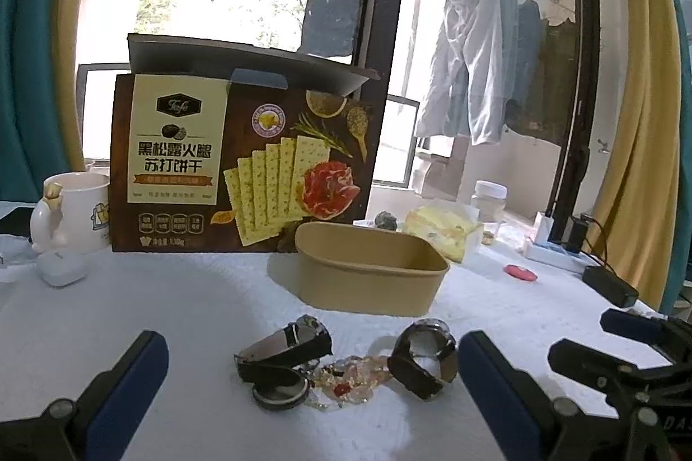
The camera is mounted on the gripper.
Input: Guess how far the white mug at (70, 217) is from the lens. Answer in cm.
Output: 32.7 centimetres
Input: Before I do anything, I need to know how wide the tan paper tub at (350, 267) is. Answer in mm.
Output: 143 millimetres
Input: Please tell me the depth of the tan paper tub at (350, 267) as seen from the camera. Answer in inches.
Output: 12.3 inches
